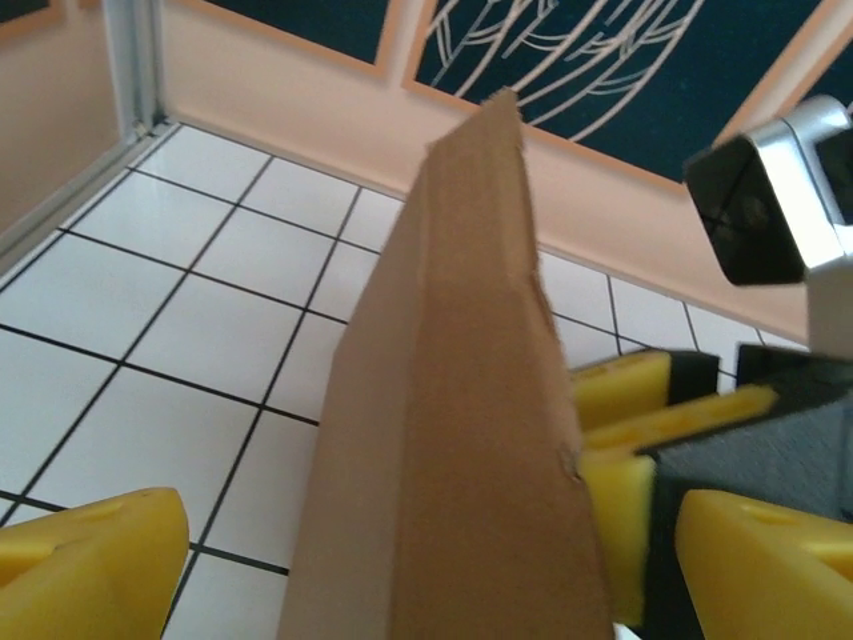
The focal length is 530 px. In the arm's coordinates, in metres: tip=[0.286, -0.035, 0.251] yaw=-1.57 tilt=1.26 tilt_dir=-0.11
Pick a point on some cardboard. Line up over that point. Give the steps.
Cardboard: at (475, 494)
Going straight down, the gripper lands: below the image
Offset right in the image ≈ 0.015 m
Offset up in the image ≈ 0.014 m
Image right, in the arm's axes = (cos(yaw), sin(yaw)) = (cos(-1.57), sin(-1.57)) = (0.001, -1.000)
Image up, in the arm's axes = (-sin(yaw), cos(yaw)) = (1.000, 0.001)
Move = offset right × image right + offset up × image up = 0.015 × (0.001, -1.000) + 0.014 × (1.000, 0.001) = (0.014, -0.015) m
New position = tip + move = (0.286, -0.035) + (0.014, -0.015) = (0.300, -0.050) m
Length of the move = √(0.014² + (-0.015)²) = 0.021 m
Already lined up (within 0.02 m)? 0.021 ≥ 0.02, so no
